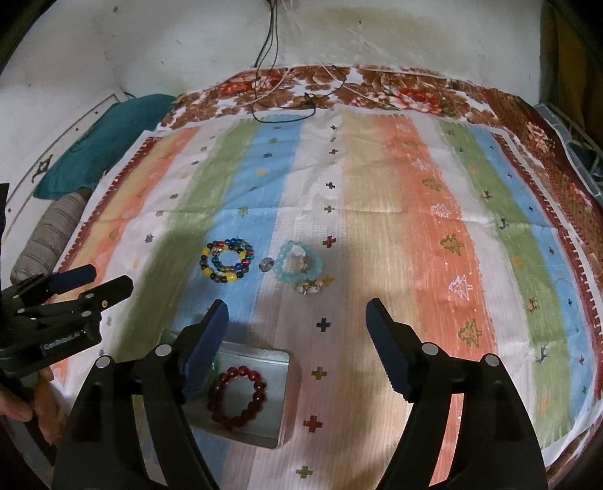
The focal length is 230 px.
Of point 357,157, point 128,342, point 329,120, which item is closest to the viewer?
point 128,342

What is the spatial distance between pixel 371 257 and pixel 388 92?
24.36 inches

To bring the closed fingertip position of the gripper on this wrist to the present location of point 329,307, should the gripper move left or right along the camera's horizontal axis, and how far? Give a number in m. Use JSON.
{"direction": "right", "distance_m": 0.032}

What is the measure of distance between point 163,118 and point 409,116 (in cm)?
88.9

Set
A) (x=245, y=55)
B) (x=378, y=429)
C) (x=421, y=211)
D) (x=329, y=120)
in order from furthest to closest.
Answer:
(x=245, y=55)
(x=329, y=120)
(x=421, y=211)
(x=378, y=429)

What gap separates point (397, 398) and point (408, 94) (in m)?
0.791

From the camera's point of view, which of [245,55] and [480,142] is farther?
[245,55]

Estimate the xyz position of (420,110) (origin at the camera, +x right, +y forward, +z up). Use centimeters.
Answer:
(36.3, 54.3, 41.1)

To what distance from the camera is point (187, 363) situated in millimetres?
68

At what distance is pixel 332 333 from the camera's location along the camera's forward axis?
0.786ft

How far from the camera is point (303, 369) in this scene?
0.221 metres

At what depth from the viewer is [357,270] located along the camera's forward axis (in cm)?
28.1

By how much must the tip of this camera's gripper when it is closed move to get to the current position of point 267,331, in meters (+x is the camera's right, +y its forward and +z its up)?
(-0.039, 0.122, -0.060)

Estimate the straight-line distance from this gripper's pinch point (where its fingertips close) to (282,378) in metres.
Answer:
0.135

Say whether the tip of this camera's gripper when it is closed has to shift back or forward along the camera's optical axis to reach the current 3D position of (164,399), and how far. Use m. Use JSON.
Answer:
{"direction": "back", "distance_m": 0.080}

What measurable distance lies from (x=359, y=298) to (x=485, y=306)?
17.8 centimetres

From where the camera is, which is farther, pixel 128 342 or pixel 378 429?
pixel 128 342

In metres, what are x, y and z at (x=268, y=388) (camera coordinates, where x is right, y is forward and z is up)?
(-0.033, 0.209, -0.148)

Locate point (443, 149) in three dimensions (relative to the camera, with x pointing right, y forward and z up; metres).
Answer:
(0.329, 0.427, 0.225)

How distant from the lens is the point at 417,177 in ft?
1.223

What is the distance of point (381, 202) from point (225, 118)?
569mm

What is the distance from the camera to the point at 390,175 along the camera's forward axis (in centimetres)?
38.0

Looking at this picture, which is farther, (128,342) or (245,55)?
(245,55)

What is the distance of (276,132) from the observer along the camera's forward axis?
0.514 metres

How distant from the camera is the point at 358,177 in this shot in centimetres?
38.2

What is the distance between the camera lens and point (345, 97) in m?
0.598

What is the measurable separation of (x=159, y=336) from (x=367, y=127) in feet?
1.929
